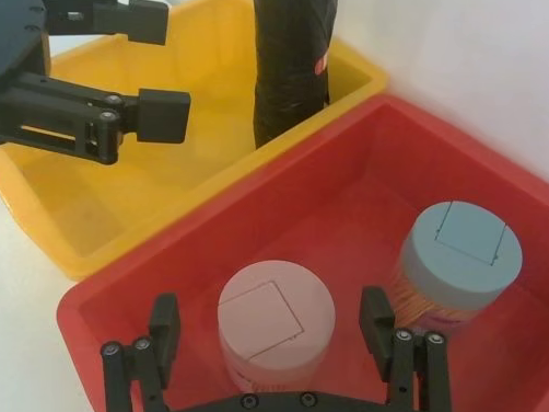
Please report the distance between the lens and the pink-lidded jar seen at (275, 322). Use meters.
It's 0.177 m away.
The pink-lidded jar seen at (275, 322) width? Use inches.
Just about 1.9 in.
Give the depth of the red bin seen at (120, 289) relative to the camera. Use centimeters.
Close to 21.1 cm.
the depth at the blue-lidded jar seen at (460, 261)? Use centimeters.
Somewhere near 19.2 cm.
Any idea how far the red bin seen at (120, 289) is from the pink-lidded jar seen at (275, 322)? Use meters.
Around 0.082 m.
